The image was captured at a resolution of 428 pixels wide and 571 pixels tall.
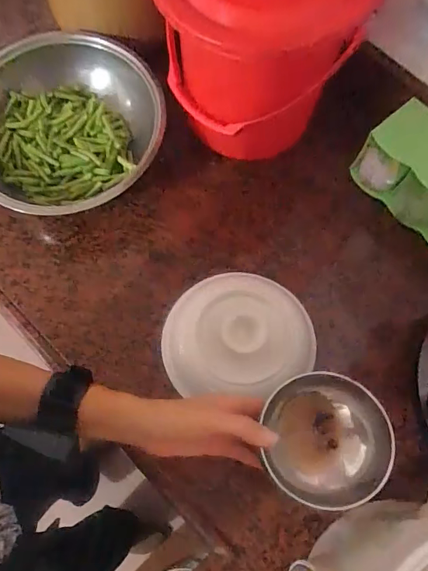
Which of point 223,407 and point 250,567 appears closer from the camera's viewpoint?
point 223,407

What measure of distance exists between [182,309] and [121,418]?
21.4 centimetres

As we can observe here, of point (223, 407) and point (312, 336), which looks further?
point (312, 336)

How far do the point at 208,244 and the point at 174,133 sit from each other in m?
0.22

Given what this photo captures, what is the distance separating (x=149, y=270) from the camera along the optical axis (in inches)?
23.59

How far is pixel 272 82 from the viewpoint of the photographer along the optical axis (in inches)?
19.87

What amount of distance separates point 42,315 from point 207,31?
37.3 cm

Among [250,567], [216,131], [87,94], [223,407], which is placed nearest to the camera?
[223,407]

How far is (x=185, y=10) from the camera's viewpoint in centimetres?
47.1

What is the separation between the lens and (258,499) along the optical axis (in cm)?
48.3

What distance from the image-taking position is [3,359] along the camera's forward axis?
37.9cm

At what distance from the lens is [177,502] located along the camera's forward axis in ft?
1.57

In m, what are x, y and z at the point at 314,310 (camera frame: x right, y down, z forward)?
(0.135, 0.042, 0.599)

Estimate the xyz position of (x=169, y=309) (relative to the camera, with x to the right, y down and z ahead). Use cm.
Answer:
(-6.2, 3.8, 57.1)

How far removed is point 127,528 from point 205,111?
2.922ft

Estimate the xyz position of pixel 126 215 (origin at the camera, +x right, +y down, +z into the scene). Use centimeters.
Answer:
(-12.9, -9.3, 63.0)

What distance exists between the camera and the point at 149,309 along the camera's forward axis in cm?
57.0

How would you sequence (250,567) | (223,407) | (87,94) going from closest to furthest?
(223,407) < (250,567) < (87,94)

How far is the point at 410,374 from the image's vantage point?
0.56 m

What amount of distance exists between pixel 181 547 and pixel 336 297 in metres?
0.88

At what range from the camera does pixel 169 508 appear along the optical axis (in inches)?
43.91

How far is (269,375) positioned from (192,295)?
0.479 ft
